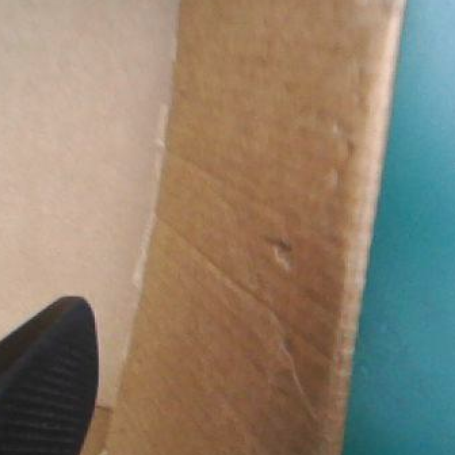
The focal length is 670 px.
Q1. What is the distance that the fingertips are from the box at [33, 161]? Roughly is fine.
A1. Roughly 16 cm

